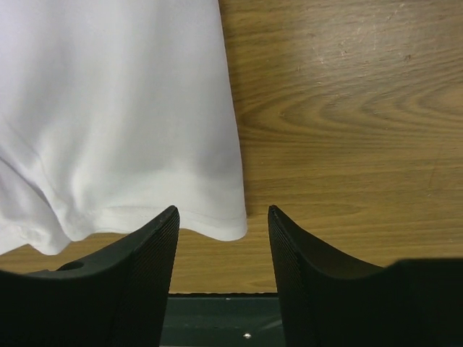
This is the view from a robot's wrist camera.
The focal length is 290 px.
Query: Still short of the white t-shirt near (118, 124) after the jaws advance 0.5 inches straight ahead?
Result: Yep.
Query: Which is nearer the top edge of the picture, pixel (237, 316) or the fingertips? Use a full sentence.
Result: The fingertips are nearer the top of the picture than pixel (237, 316).
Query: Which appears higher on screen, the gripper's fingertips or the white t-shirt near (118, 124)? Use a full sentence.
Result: The white t-shirt near (118, 124) is higher in the image.
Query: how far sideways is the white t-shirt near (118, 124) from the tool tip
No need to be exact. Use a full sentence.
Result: The lateral shift required before the jaws line up with the white t-shirt near (118, 124) is 2 inches to the left.
